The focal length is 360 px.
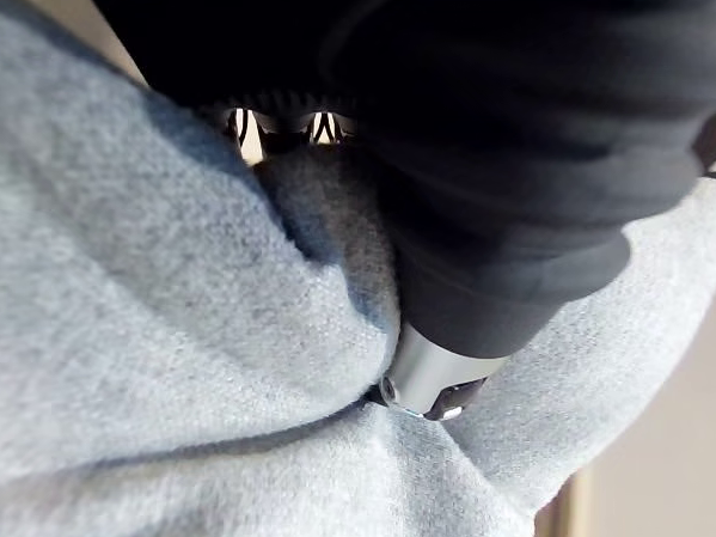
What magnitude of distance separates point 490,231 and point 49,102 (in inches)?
2.66

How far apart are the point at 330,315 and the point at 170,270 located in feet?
0.09

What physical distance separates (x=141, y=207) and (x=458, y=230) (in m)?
0.05

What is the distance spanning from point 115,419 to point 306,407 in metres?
0.03

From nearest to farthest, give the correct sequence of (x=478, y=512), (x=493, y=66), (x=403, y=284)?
(x=493, y=66) < (x=403, y=284) < (x=478, y=512)

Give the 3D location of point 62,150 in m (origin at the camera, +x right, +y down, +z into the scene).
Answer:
(-0.042, -0.017, 0.053)

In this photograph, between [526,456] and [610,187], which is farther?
[526,456]

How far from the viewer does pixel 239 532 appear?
66 mm

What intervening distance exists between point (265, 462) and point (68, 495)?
33mm

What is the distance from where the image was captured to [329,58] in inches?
2.26

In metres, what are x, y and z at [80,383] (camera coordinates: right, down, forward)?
(-0.045, 0.019, 0.059)

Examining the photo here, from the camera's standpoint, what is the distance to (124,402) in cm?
6.3

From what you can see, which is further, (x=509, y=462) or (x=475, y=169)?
(x=509, y=462)

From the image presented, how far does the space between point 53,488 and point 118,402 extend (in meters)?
0.02

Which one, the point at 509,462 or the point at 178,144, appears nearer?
the point at 178,144

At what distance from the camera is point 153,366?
6.4 centimetres

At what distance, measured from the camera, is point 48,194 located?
53 mm

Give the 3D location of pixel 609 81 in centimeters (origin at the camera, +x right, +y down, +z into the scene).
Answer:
(2.9, -2.2, 4.2)

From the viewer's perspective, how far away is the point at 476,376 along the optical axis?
0.240ft

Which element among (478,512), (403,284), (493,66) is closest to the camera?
(493,66)

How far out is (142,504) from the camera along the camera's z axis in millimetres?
67

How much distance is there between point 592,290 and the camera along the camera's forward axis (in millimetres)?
68

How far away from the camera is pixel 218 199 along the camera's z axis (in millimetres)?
65
